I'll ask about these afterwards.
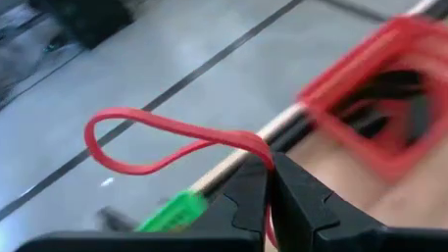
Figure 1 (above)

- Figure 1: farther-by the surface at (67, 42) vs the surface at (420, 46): 8 feet
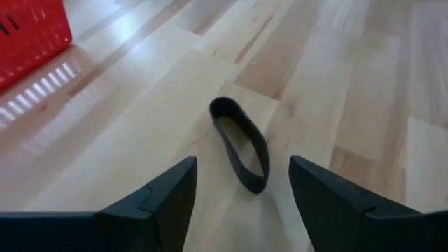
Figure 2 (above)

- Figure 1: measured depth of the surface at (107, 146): 6 feet
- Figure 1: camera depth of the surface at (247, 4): 7 feet
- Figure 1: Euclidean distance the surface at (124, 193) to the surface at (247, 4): 5 feet
